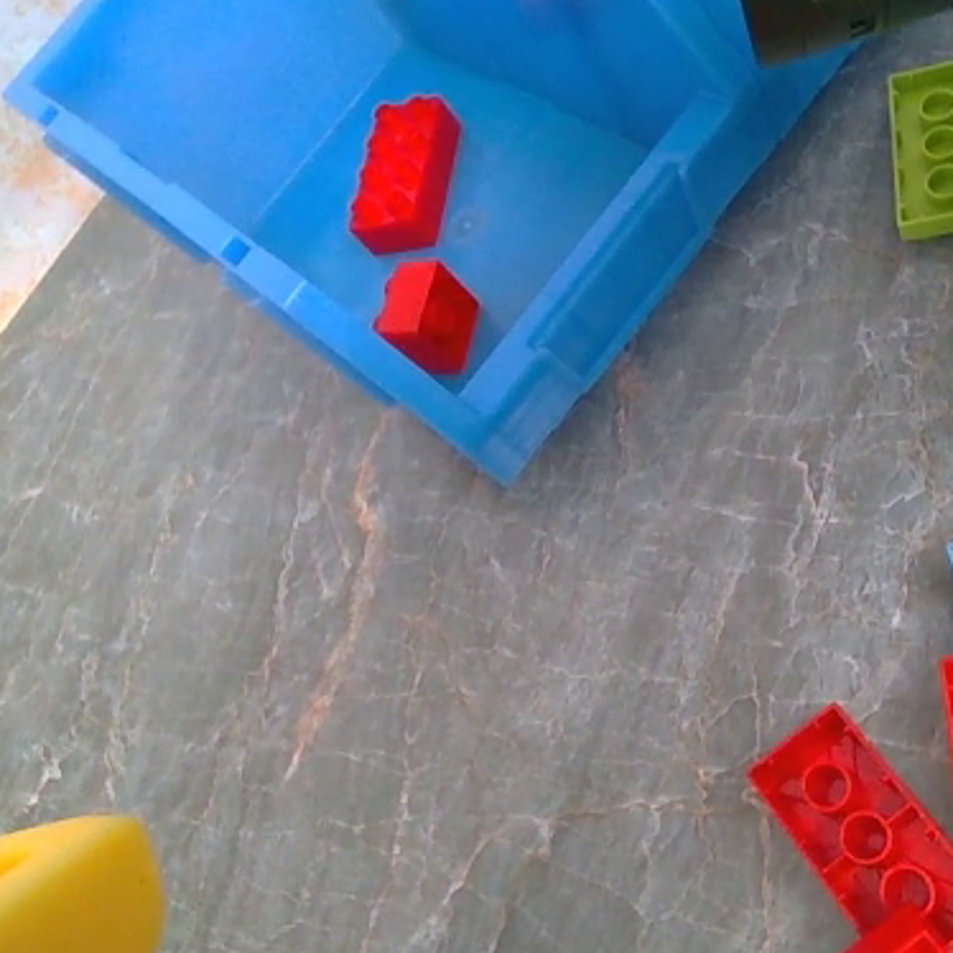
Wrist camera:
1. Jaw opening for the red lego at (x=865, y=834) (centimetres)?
Looks like 3.1 cm.
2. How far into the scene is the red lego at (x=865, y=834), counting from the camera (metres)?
About 0.259 m.
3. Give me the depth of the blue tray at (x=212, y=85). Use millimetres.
Roughly 421 mm.
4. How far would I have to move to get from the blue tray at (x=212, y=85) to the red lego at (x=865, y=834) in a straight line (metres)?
I get 0.387 m.
